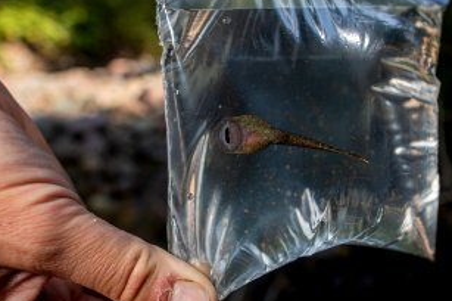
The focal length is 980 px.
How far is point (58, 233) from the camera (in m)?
0.274
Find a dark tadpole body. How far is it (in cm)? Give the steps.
Pixel: (265, 136)
Opposite edges: (218, 129), (367, 160)
Apparent span = sqrt((367 - 218)^2 + (160 - 129)^2) = 152 px
Actual span: about 4.6 cm
Depth = focal length * actual span / apparent span = 980 * 4.6 / 152 = 29.7 cm
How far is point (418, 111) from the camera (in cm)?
33.7
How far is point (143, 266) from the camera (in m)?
0.284
